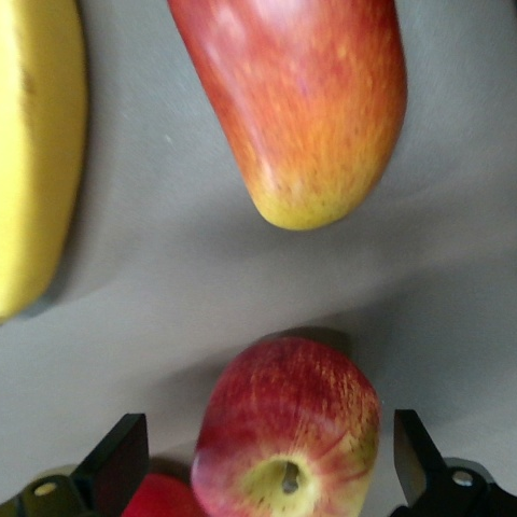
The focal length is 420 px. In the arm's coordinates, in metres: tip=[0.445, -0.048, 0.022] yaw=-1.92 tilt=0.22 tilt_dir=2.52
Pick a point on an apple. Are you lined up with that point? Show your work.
Apple: pixel (287, 432)
Where the gripper would land: (273, 420)
Error right in the image ≈ 0.008 m
Error up in the image ≈ 0.016 m, ignoring height (the point only appears below the landing spot because of the viewpoint)
Image right, in the arm's axes = (cos(yaw), sin(yaw)) = (cos(-1.92), sin(-1.92)) = (-0.342, -0.940)
Image up, in the arm's axes = (-sin(yaw), cos(yaw)) = (0.940, -0.342)
Move = error right × image right + error up × image up = 0.008 × (-0.342, -0.940) + 0.016 × (0.940, -0.342) = (0.012, -0.013) m
Goal = tip + move = (0.445, -0.048) + (0.012, -0.013) = (0.457, -0.061) m
Distance to move = √(0.012² + (-0.013)²) = 0.018 m
Lined up (within 0.02 m)? 0.018 < 0.02, so yes
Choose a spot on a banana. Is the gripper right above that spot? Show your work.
Banana: pixel (11, 151)
Where the gripper would land: (273, 420)
Error right in the image ≈ -0.083 m
Error up in the image ≈ 0.105 m
Image right, in the arm's axes = (cos(yaw), sin(yaw)) = (cos(-1.92), sin(-1.92)) = (-0.342, -0.940)
Image up, in the arm's axes = (-sin(yaw), cos(yaw)) = (0.940, -0.342)
Move = error right × image right + error up × image up = -0.083 × (-0.342, -0.940) + 0.105 × (0.940, -0.342) = (0.127, 0.042) m
Goal = tip + move = (0.445, -0.048) + (0.127, 0.042) = (0.572, -0.006) m
Distance to move = √(0.127² + 0.042²) = 0.134 m
Lined up (within 0.02 m)? 0.134 ≥ 0.02, so no
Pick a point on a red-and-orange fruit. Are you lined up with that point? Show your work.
Red-and-orange fruit: pixel (302, 102)
Where the gripper would land: (273, 420)
Error right in the image ≈ 0.014 m
Error up in the image ≈ 0.116 m
Image right, in the arm's axes = (cos(yaw), sin(yaw)) = (cos(-1.92), sin(-1.92)) = (-0.342, -0.940)
Image up, in the arm's axes = (-sin(yaw), cos(yaw)) = (0.940, -0.342)
Move = error right × image right + error up × image up = 0.014 × (-0.342, -0.940) + 0.116 × (0.940, -0.342) = (0.104, -0.053) m
Goal = tip + move = (0.445, -0.048) + (0.104, -0.053) = (0.549, -0.101) m
Distance to move = √(0.104² + (-0.053)²) = 0.117 m
Lined up (within 0.02 m)? 0.117 ≥ 0.02, so no
